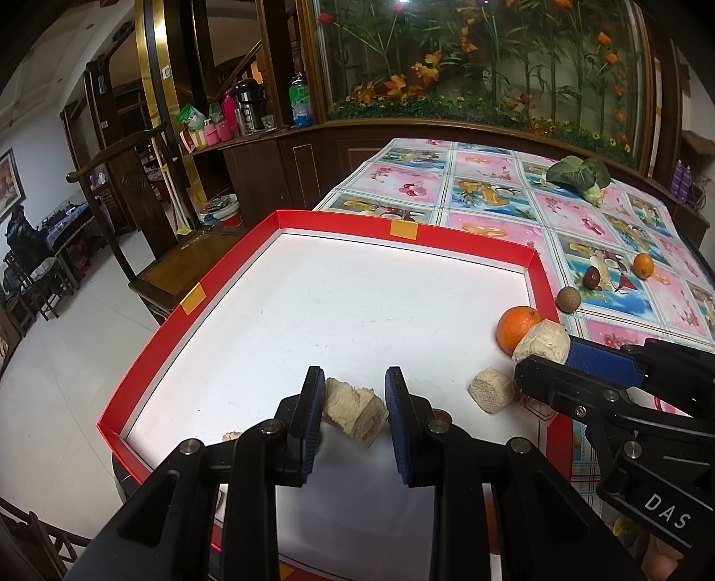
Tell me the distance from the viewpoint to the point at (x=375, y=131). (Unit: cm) Depth: 115.0 cm.
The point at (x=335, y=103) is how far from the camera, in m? That's 1.183 m.
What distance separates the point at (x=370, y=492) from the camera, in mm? 111 mm from the camera.
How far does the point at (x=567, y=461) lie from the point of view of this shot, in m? Roughly 0.088 m.
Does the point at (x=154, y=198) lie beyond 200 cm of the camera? nope
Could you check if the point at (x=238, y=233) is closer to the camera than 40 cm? nope
